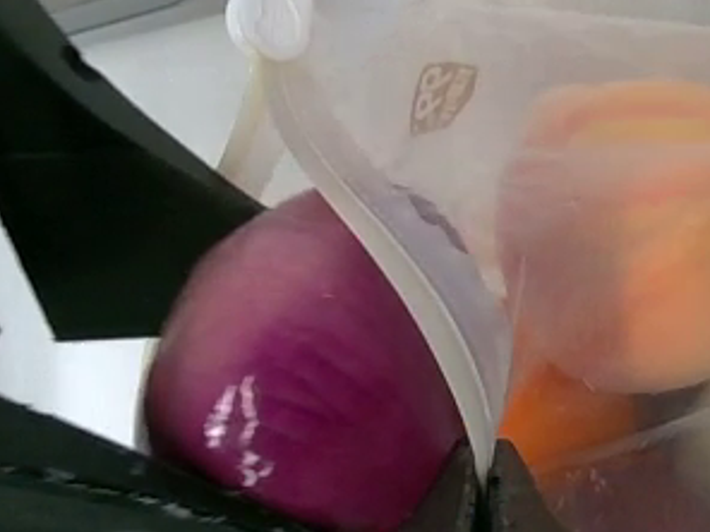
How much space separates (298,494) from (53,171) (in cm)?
10.6

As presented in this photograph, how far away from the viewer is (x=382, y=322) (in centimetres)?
16.4

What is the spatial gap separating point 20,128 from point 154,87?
0.321m

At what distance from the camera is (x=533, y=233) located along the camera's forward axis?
0.913ft

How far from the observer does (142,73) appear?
0.532m

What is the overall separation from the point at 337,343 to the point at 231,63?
14.18 inches

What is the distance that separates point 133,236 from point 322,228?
73 mm

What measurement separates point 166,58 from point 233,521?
0.404m

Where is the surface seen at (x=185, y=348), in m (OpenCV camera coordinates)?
(-0.031, 0.015, 0.167)

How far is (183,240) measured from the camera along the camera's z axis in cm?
23.3

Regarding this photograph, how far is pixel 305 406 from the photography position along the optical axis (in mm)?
157

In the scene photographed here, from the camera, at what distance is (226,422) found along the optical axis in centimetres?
15.7

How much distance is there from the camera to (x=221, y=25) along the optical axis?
0.499 meters

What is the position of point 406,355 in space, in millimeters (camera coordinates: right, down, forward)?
(8, 16, 163)

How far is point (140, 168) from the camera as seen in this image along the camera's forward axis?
0.222 metres

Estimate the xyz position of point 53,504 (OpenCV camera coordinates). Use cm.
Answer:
(-5.0, 3.9, 15.1)

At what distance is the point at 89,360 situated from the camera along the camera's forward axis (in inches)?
22.26
